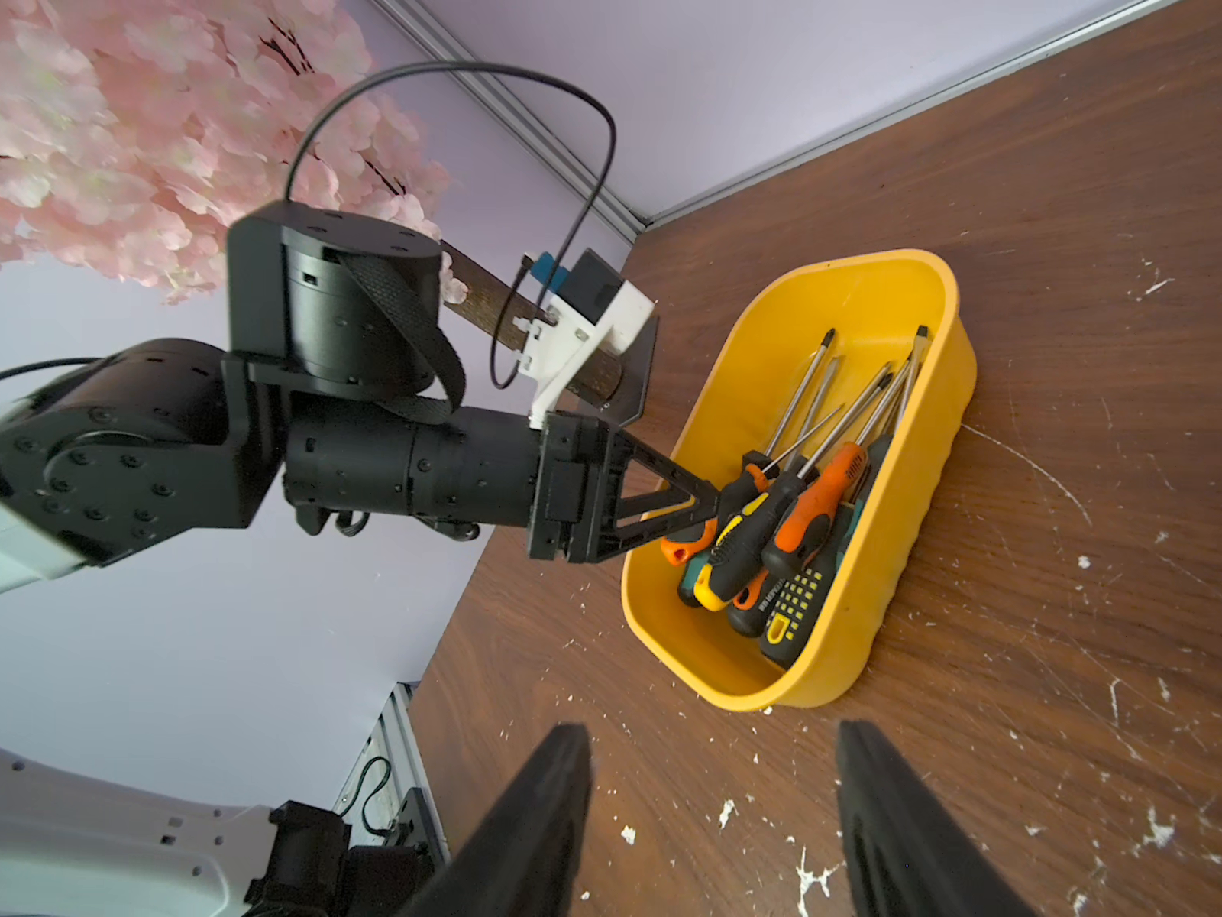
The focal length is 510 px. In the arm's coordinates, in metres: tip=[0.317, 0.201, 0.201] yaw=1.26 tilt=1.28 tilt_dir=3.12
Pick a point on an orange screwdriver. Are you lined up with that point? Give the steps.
Orange screwdriver: at (801, 533)
Spot straight below the gripper: (1026, 844)
Offset right in the image ≈ -0.052 m
Offset up in the image ≈ 0.135 m
Image right, in the arm's axes = (cos(yaw), sin(yaw)) = (cos(1.26), sin(1.26)) = (0.306, 0.952)
Image up, in the arm's axes = (-sin(yaw), cos(yaw)) = (-0.952, 0.306)
Move = offset right × image right + offset up × image up = -0.052 × (0.306, 0.952) + 0.135 × (-0.952, 0.306) = (-0.144, -0.008) m
New position = tip + move = (0.317, 0.201) + (-0.144, -0.008) = (0.173, 0.193) m
Distance to move = √((-0.144)² + (-0.008)²) = 0.144 m
Lined up (within 0.02 m)? 0.144 ≥ 0.02, so no
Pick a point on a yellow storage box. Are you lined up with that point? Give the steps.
Yellow storage box: at (883, 294)
Spot straight below the gripper: (1026, 844)
Offset right in the image ≈ 0.032 m, ignoring height (the point only appears left of the landing spot because of the viewpoint)
Offset up in the image ≈ 0.257 m
Image right, in the arm's axes = (cos(yaw), sin(yaw)) = (cos(1.26), sin(1.26)) = (0.306, 0.952)
Image up, in the arm's axes = (-sin(yaw), cos(yaw)) = (-0.952, 0.306)
Move = offset right × image right + offset up × image up = 0.032 × (0.306, 0.952) + 0.257 × (-0.952, 0.306) = (-0.235, 0.109) m
New position = tip + move = (0.317, 0.201) + (-0.235, 0.109) = (0.082, 0.310) m
Distance to move = √((-0.235)² + 0.109²) = 0.259 m
Lined up (within 0.02 m)? 0.259 ≥ 0.02, so no
